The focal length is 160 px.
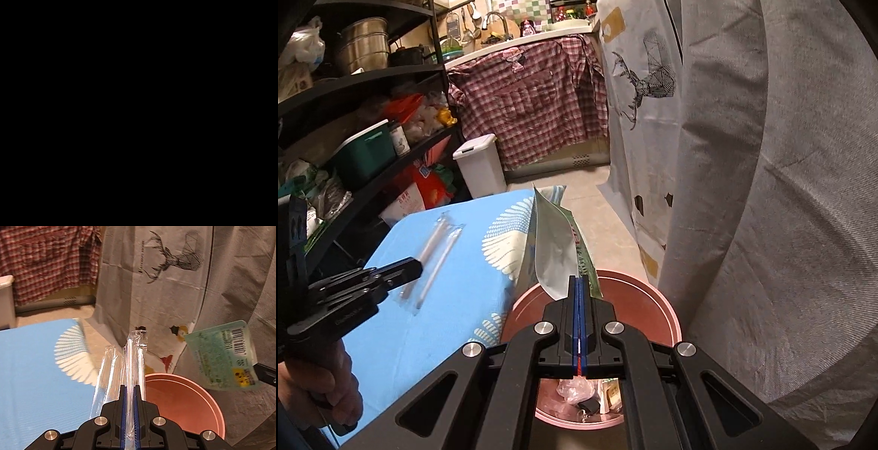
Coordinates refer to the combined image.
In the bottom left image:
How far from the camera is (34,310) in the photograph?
1.07 meters

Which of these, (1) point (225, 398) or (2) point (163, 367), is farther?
(2) point (163, 367)

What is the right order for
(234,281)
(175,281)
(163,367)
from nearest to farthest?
(234,281) → (175,281) → (163,367)

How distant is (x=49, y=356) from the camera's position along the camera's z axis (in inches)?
12.40

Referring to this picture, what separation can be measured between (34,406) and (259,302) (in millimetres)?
495

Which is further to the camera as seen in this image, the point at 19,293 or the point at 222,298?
the point at 19,293

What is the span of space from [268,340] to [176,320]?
29.8 centimetres

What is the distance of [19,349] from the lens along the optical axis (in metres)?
0.31

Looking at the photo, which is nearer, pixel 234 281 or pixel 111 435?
pixel 111 435

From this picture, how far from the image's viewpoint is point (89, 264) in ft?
3.45

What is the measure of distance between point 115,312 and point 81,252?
55.8 cm

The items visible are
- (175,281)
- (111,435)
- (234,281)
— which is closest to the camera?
(111,435)

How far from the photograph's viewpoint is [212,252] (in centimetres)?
35.1

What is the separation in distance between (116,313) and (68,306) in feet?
1.92

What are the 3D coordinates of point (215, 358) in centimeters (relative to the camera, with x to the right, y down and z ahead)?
(10.5, 2.6, 19.7)

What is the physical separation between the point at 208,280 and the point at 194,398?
0.32 m

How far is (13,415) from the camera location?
181 mm

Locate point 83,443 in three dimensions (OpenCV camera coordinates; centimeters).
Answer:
(-2.4, 4.6, 5.6)

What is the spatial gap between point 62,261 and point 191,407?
1116mm

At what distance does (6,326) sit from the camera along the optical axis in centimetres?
76.5

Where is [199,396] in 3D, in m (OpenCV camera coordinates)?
(0.158, 0.146, 0.370)

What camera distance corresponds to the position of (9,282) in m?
0.66

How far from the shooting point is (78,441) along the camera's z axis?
5.7cm
